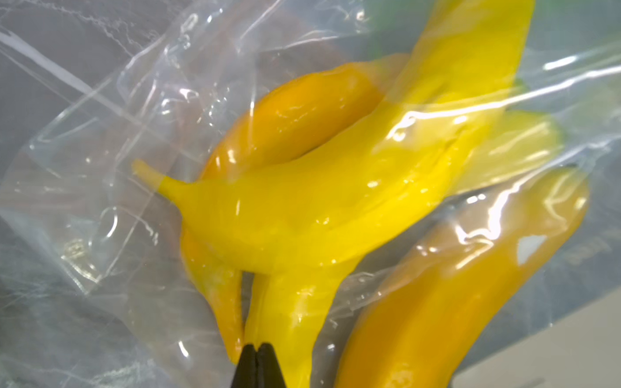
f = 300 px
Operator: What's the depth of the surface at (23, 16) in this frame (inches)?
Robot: I'd say 4.4 in.
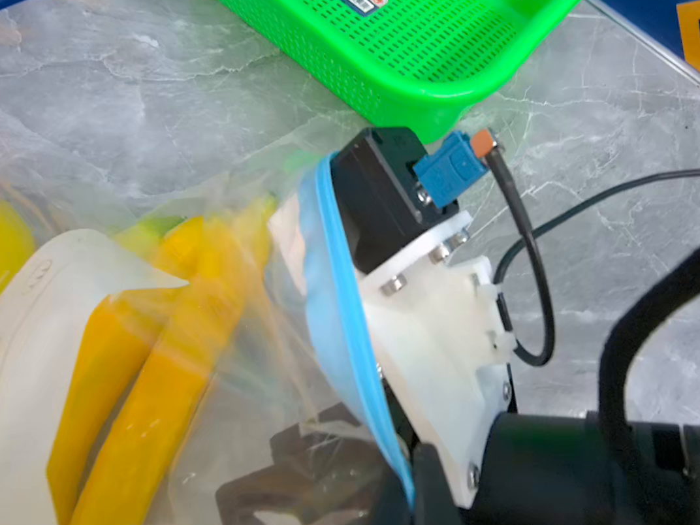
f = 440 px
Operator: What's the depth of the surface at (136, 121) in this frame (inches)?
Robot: I'd say 14.1 in.
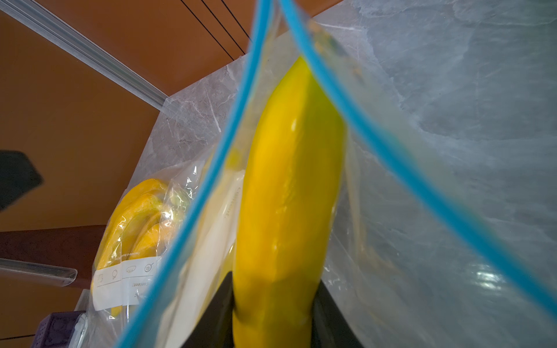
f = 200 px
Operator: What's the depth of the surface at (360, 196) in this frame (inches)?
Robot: I'd say 7.0 in.
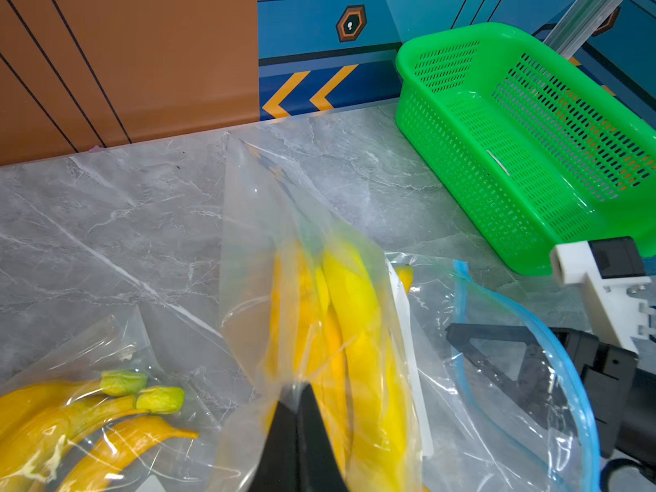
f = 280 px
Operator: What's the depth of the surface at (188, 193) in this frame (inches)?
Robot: I'd say 13.6 in.
